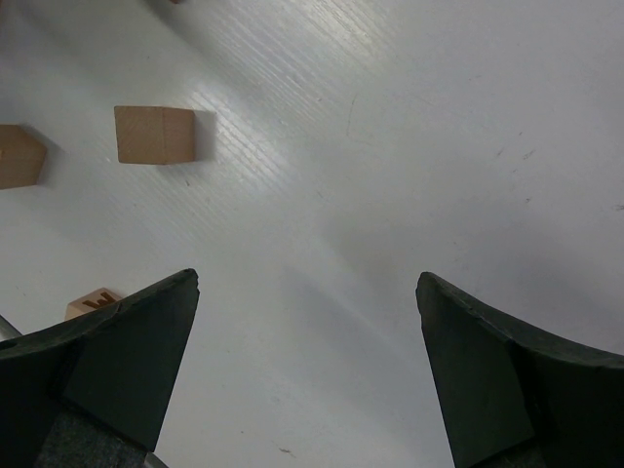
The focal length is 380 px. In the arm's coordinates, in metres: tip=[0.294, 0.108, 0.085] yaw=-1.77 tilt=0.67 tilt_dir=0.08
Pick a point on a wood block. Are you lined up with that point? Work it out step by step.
Wood block: at (154, 136)
Going straight down, the gripper lands at: (340, 234)
Error right in the picture: about -0.094 m
Error up in the picture: about 0.056 m
Picture right, in the arm's axes = (cos(yaw), sin(yaw)) = (cos(-1.77), sin(-1.77)) = (-0.198, -0.980)
Picture up, in the arm's axes = (-sin(yaw), cos(yaw)) = (0.980, -0.198)
Move = error right * picture right + error up * picture up = -0.094 * (-0.198, -0.980) + 0.056 * (0.980, -0.198) = (0.073, 0.081) m
New position = tip + move = (0.294, 0.108) + (0.073, 0.081) = (0.367, 0.189) m
Distance to move = sqrt(0.073^2 + 0.081^2) = 0.109 m
Lined up (within 0.02 m)? 0.109 >= 0.02, so no
